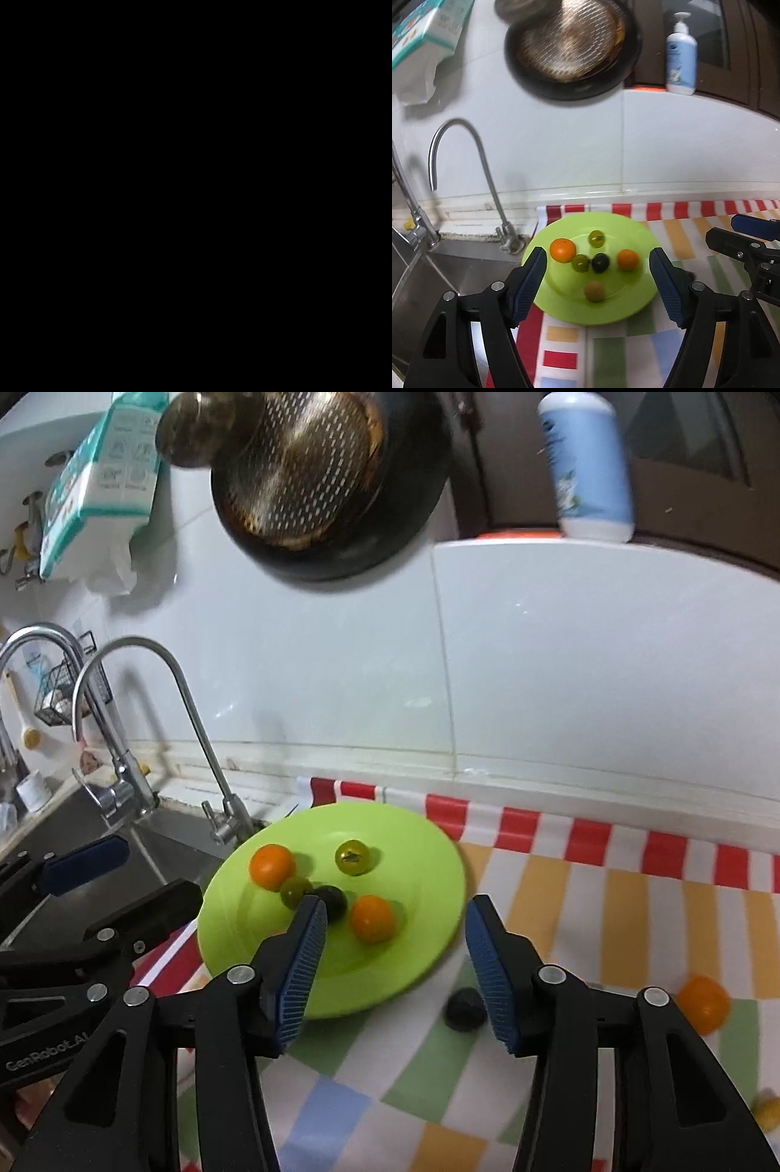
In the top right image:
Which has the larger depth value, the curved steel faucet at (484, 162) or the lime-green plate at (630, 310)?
The curved steel faucet
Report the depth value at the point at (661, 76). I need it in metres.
Approx. 0.309 metres
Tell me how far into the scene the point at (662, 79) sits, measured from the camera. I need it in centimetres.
Approx. 31.2 centimetres
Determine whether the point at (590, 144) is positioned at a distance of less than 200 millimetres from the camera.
No
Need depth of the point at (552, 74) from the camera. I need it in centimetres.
Approx. 23.3 centimetres
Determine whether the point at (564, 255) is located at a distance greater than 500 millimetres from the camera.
No
